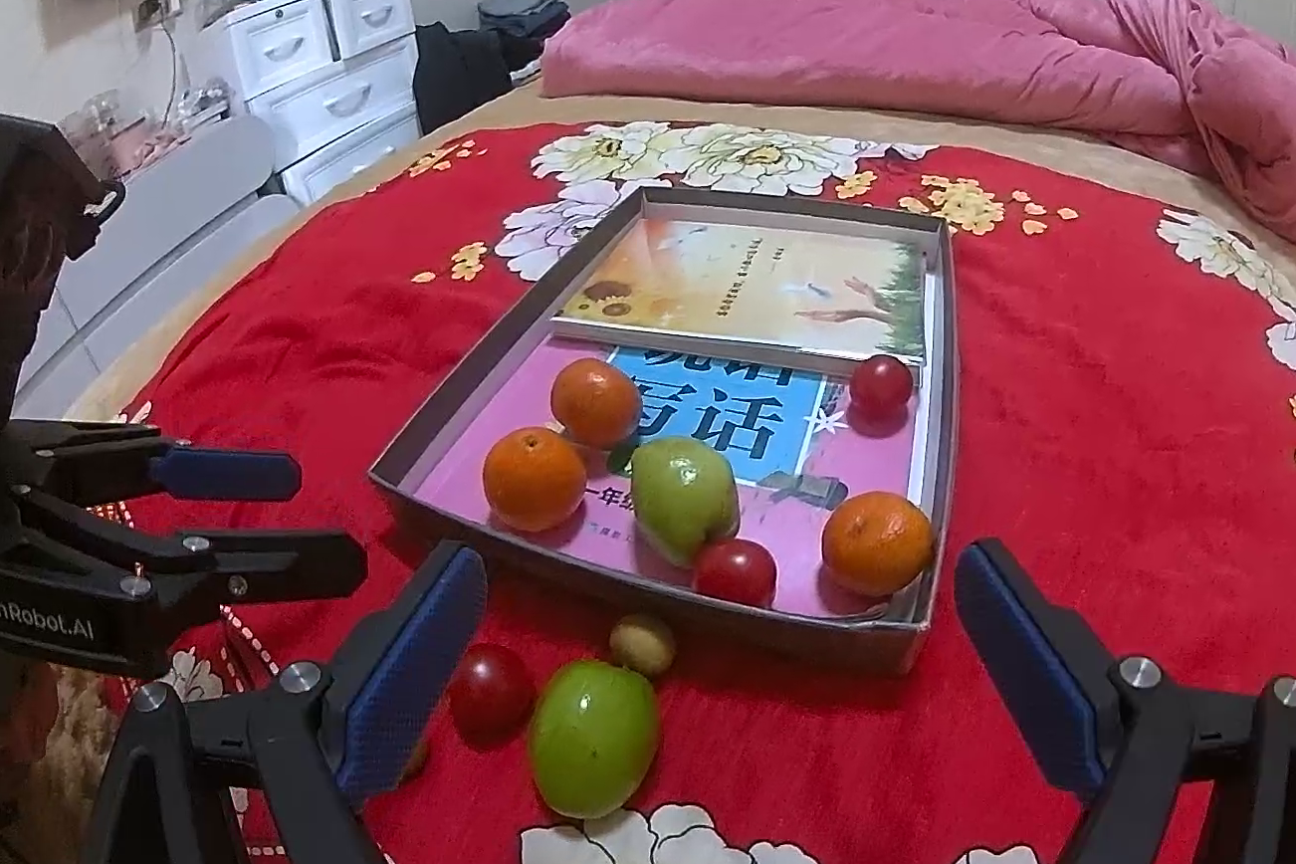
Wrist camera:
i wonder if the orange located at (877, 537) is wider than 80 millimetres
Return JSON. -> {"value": false}
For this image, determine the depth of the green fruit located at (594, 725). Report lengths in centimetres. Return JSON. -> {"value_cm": 16}
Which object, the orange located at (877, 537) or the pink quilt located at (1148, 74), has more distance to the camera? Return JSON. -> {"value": "pink quilt"}
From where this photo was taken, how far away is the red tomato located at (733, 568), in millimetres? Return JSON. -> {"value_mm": 195}
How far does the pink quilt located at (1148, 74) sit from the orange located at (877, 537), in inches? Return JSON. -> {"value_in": 30}
